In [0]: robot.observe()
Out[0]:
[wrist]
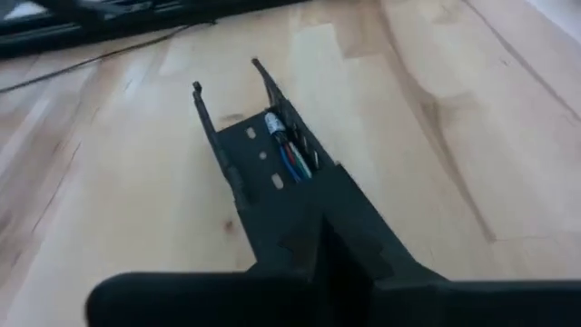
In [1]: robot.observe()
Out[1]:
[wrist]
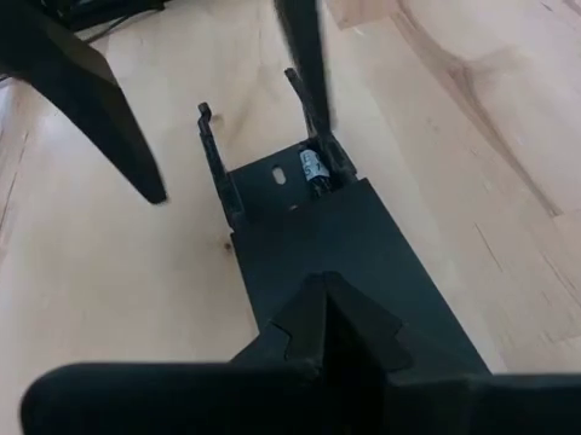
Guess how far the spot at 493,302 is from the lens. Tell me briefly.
Depth: 15.6 cm.
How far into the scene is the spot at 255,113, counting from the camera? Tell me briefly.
Its depth is about 24.8 cm.
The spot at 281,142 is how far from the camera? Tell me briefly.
23.0 cm.
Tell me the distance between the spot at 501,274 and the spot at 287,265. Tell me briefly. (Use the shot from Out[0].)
Close to 15.3 cm.
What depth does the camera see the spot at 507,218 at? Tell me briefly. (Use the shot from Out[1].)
Somewhere near 17.3 cm.
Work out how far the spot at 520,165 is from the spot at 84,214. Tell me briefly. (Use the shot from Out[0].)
Approximately 31.6 cm.
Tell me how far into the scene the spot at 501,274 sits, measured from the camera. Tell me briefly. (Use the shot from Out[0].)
It's about 15.7 cm away.
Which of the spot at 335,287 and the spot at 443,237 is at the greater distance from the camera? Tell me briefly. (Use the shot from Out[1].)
Looks like the spot at 443,237.
